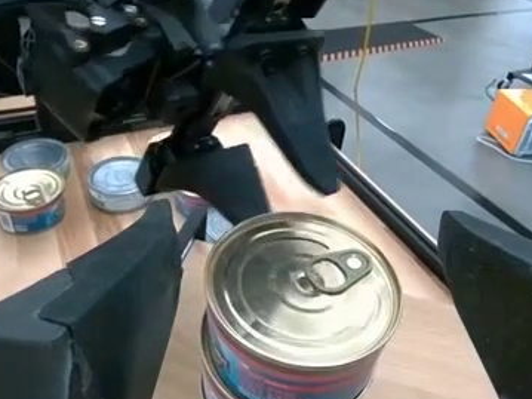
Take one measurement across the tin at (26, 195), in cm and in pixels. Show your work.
True size: about 8.1 cm
Edges: (26, 169), (26, 233)
Size in the image = 233 - 169 = 64 px
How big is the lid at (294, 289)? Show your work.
True size: about 7.5 cm
Edges: (208, 283), (399, 297)
Size in the image = sqrt((399 - 208)^2 + (297 - 283)^2) = 192 px
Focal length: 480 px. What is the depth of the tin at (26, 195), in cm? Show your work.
Depth = focal length * true size / size in the image = 480 * 8.1 / 64 = 60.8 cm
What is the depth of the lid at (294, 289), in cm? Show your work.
Depth = focal length * true size / size in the image = 480 * 7.5 / 192 = 18.8 cm
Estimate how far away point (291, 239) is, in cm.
20.7
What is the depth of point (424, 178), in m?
2.296
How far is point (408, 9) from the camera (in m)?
4.645
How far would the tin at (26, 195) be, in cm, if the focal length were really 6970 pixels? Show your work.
Depth = focal length * true size / size in the image = 6970 * 8.1 / 64 = 882.1 cm
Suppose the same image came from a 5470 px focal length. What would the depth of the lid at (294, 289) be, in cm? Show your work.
Depth = focal length * true size / size in the image = 5470 * 7.5 / 192 = 213.7 cm
